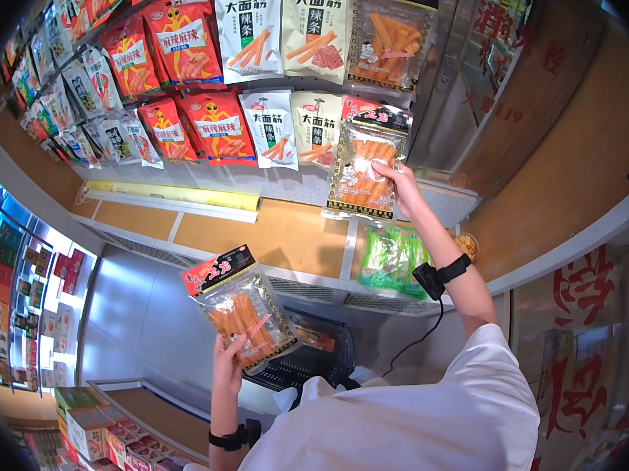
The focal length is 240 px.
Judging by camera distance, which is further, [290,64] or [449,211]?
[449,211]

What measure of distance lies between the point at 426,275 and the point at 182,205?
1090 millimetres

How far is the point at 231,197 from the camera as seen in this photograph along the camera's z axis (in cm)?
102.7

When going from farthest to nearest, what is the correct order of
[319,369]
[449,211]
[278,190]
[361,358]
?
[361,358] → [319,369] → [278,190] → [449,211]

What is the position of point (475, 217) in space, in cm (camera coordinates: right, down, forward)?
(67.5, -7.5, 85.6)

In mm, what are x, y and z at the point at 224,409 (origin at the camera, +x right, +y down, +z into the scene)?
(-161, 306, 324)

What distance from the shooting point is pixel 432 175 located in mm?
1061

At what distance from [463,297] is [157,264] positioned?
1.953 metres

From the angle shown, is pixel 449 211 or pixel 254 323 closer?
pixel 254 323

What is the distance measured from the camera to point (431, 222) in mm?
371

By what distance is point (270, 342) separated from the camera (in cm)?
41.4

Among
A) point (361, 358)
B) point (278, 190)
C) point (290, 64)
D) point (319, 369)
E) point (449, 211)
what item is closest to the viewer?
point (290, 64)

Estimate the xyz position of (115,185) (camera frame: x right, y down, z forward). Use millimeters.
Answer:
(-1256, -314, 1116)

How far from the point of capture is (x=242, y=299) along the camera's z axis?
39.9 cm

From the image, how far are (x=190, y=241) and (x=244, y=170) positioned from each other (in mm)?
433

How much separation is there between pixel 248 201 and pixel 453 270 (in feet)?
2.866

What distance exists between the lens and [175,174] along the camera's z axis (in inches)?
36.98

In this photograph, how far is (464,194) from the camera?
71.6cm

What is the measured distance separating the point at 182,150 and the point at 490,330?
85.8 centimetres

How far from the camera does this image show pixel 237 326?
0.392 m

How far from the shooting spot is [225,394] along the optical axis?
1.104 feet

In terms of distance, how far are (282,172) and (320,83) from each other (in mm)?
397

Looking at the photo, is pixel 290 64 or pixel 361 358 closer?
pixel 290 64
